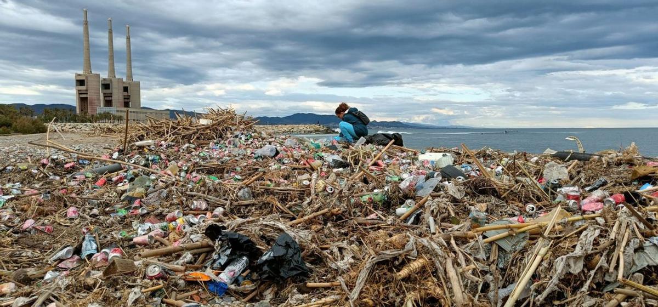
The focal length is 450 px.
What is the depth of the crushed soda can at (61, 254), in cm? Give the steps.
Opposite edges: (50, 261), (74, 249)
Actual size ≈ 25.6 cm
Size in pixels = √((74 − 50)² + (261 − 249)²) = 27 px
Distance from the camera = focal length × actual size / size in pixels = 450 × 25.6 / 27 = 426.7 cm
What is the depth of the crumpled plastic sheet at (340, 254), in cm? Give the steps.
Opposite edges: (342, 241), (342, 270)
Actual size ≈ 25.7 cm
Size in pixels = 270 − 241 = 29 px
Distance from the camera = focal length × actual size / size in pixels = 450 × 25.7 / 29 = 398.8 cm
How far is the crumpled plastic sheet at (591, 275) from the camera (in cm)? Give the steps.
Opposite edges: (606, 255), (579, 290)
Actual size ≈ 32.2 cm
Size in pixels = √((606 − 579)² + (290 − 255)²) = 44 px
Distance from the camera = focal length × actual size / size in pixels = 450 × 32.2 / 44 = 329.3 cm
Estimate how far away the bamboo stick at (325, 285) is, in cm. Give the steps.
Opposite edges: (305, 285), (340, 284)
Actual size ≈ 27.6 cm
Size in pixels = √((340 − 305)² + (285 − 284)²) = 35 px
Distance from the camera = focal length × actual size / size in pixels = 450 × 27.6 / 35 = 354.9 cm
